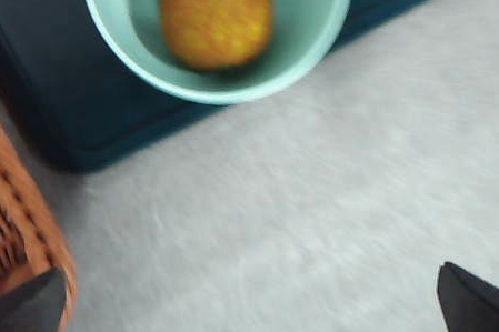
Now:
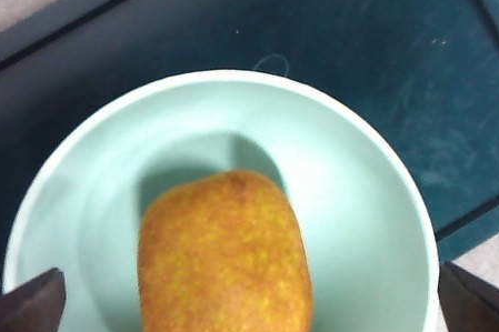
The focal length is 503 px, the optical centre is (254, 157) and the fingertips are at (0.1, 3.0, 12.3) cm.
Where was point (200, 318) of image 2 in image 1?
out of view
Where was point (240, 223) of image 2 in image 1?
out of view
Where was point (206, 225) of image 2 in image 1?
out of view
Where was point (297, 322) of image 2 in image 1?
[262, 15]
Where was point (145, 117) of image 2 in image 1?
out of view
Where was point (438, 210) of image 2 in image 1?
out of view
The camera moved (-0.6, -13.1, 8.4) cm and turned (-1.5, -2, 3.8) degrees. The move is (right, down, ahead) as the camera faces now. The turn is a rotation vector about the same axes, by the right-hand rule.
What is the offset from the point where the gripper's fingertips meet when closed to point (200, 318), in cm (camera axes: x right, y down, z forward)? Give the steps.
In image 1: out of view, so can't triangulate
Depth by eye ≈ 15.8 cm
Right of the camera = (x - centre x) · depth / focal length = (200 - 254) · 15.8 / 503 = -1.7 cm
Down from the camera = (y - centre y) · depth / focal length = (318 - 157) · 15.8 / 503 = 5.1 cm
From the fingertips = (right, down, depth) - fingertips = (-1.7, 5.1, 15.8) - (0.1, 3.0, 12.3) = (-1.8, 2.1, 3.5) cm
Between the fingers? no
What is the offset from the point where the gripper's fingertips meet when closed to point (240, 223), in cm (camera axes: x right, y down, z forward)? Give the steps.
In image 1: out of view, so can't triangulate
Depth by eye ≈ 16.2 cm
Right of the camera = (x - centre x) · depth / focal length = (240 - 254) · 16.2 / 503 = -0.5 cm
Down from the camera = (y - centre y) · depth / focal length = (223 - 157) · 16.2 / 503 = 2.1 cm
From the fingertips = (right, down, depth) - fingertips = (-0.5, 2.1, 16.2) - (0.1, 3.0, 12.3) = (-0.6, -0.9, 3.9) cm
Between the fingers? no
